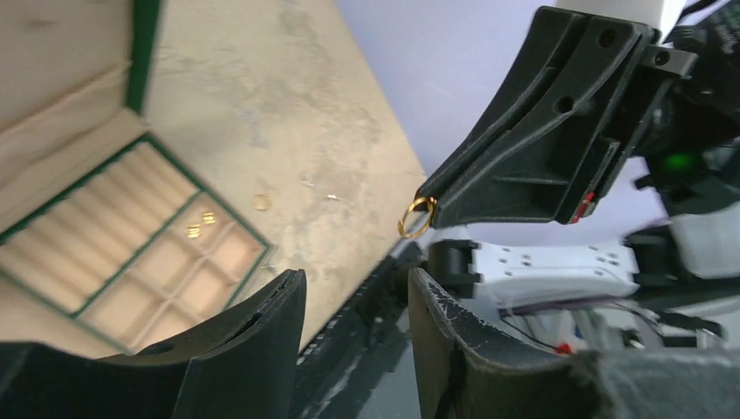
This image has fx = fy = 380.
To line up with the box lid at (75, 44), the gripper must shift left.
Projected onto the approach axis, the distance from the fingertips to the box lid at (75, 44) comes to 148 mm.
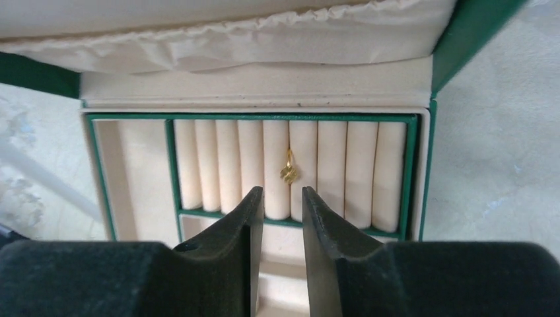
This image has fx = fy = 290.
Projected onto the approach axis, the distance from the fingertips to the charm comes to 20 mm.
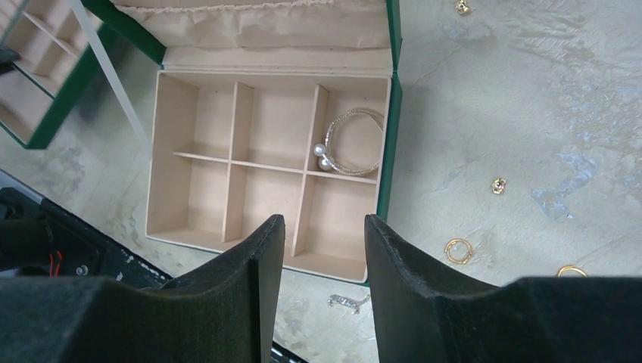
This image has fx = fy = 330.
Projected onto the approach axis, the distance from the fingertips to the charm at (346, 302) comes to 33 mm.
